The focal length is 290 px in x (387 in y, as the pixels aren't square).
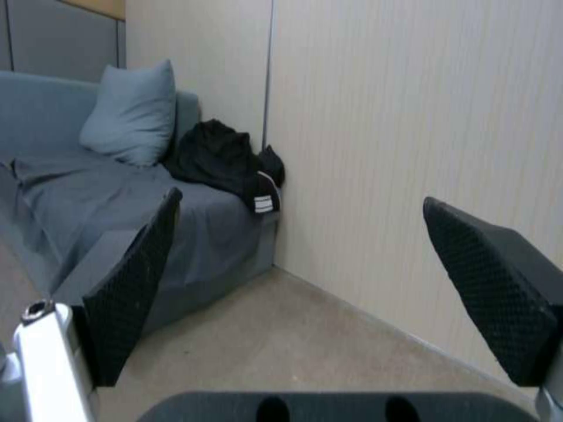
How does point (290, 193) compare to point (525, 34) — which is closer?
point (525, 34)

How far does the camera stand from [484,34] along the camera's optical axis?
750 millimetres

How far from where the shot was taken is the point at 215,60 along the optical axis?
136.8cm

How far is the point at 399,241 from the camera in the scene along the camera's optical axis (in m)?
0.93

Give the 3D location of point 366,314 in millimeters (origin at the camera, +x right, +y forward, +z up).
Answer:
(298, 1020, -270)

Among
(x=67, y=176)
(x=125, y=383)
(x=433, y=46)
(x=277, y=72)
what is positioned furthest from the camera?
(x=277, y=72)

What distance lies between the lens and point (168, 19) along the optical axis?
1567 millimetres

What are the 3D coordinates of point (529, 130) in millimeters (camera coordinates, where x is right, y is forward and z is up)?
(621, 713, 157)

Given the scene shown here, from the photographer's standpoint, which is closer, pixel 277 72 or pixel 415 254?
pixel 415 254

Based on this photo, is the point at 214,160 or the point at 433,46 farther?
the point at 214,160

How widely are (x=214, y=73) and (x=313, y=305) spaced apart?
93.4 cm

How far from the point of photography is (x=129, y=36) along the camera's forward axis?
1.84 meters

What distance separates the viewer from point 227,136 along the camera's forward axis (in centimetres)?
122.9

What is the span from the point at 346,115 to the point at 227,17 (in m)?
0.69

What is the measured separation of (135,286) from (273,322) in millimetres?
884

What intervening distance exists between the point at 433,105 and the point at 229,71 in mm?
881

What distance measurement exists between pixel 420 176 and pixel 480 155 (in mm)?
157

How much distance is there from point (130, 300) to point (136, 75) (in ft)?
4.88

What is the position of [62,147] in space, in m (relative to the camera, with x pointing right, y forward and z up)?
(-1.099, 1.422, 0.249)

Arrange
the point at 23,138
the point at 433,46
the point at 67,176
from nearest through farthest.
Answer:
the point at 433,46
the point at 67,176
the point at 23,138

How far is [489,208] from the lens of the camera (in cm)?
77.6

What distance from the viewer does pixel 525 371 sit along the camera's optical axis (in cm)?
7.5

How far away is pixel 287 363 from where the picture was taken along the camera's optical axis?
0.79 m
